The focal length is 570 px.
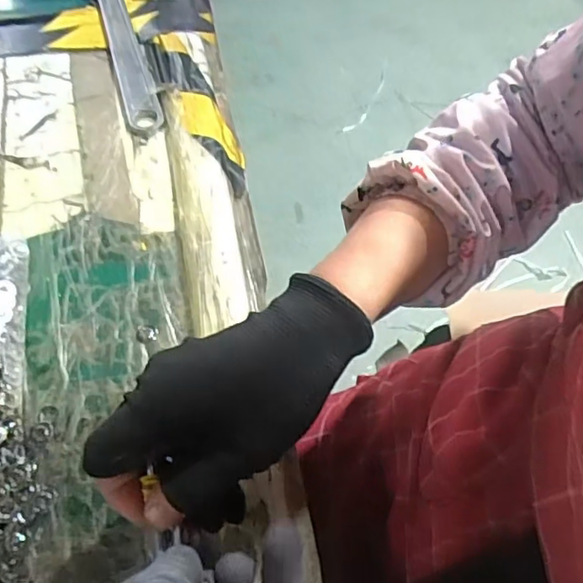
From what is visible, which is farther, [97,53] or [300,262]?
[300,262]

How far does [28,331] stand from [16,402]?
0.056 m

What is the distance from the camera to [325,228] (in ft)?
4.297

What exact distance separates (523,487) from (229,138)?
1.128 ft

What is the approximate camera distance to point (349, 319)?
0.262 meters

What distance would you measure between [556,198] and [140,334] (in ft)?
0.905

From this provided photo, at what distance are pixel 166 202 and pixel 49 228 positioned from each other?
90mm

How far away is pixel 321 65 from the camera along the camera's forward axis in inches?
59.80

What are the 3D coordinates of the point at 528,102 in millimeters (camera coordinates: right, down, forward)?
(130, -104, 301)

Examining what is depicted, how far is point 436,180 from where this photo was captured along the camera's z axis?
0.283m

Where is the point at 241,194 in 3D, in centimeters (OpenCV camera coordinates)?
(-4.0, -7.8, 45.2)

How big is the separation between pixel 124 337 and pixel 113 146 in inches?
7.17

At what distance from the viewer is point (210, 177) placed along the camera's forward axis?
436mm

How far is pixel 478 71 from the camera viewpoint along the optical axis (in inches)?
60.23

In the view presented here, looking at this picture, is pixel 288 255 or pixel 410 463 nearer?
pixel 410 463

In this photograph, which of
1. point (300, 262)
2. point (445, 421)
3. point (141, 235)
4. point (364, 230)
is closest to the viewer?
point (364, 230)

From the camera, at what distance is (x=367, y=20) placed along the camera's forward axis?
1.609 m

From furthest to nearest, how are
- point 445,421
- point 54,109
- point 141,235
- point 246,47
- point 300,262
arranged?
point 246,47 > point 300,262 > point 54,109 > point 141,235 > point 445,421

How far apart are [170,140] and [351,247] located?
0.254m

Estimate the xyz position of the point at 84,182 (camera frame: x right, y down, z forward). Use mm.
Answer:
(-165, -88, 457)

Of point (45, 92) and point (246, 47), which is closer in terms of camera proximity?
point (45, 92)

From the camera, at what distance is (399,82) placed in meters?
1.517

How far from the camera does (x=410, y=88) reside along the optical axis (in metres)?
1.510
